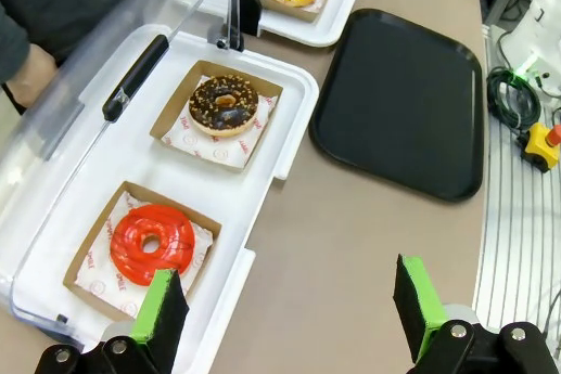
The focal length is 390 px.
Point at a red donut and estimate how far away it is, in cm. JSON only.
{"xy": [162, 223], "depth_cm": 41.4}
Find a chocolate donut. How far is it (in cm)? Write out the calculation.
Position in the image: (225, 102)
Endpoints: (189, 105), (256, 105)
Size in pixels = 256 - 189 = 67 px
Real size ≈ 8.9 cm
Depth = focal length × real size / size in pixels = 390 × 8.9 / 67 = 51.8 cm
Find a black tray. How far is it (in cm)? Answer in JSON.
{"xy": [398, 115], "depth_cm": 57.3}
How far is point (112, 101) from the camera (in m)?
0.289
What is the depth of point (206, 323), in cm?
39.5
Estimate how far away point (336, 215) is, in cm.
47.8
